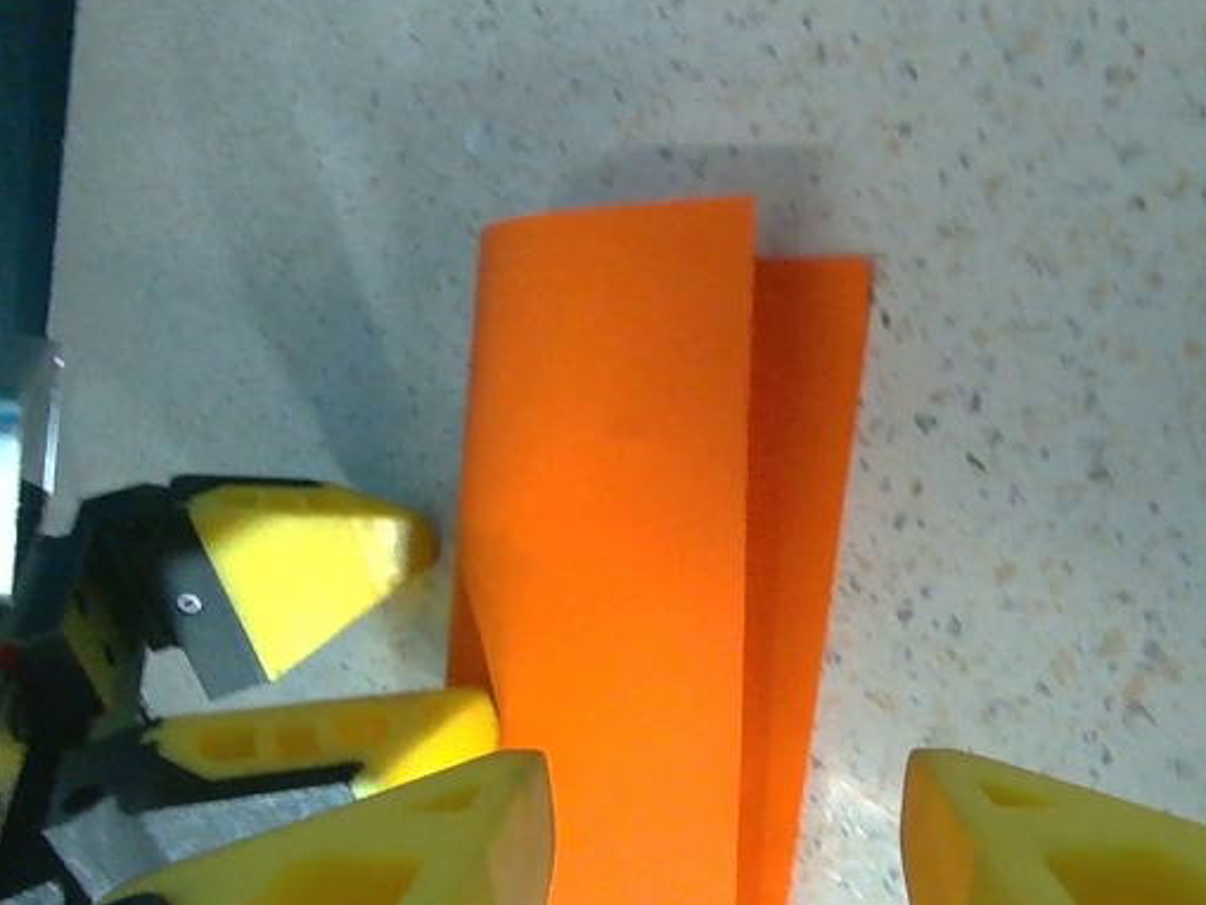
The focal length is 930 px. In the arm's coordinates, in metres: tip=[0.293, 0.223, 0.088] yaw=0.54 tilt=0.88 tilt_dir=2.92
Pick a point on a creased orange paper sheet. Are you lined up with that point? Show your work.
Creased orange paper sheet: pixel (669, 377)
Going straight down, the gripper lands at: (1040, 696)
Error right in the image ≈ -0.061 m
Error up in the image ≈ 0.058 m
Image right, in the arm's axes = (cos(yaw), sin(yaw)) = (cos(0.54), sin(0.54)) = (0.858, 0.514)
Image up, in the arm's axes = (-sin(yaw), cos(yaw)) = (-0.514, 0.858)
Move = error right * image right + error up * image up = -0.061 * (0.858, 0.514) + 0.058 * (-0.514, 0.858) = (-0.082, 0.018) m
New position = tip + move = (0.293, 0.223) + (-0.082, 0.018) = (0.211, 0.241) m
Distance to move = sqrt((-0.082)^2 + 0.018^2) = 0.084 m
Lined up (within 0.02 m)? 0.084 >= 0.02, so no
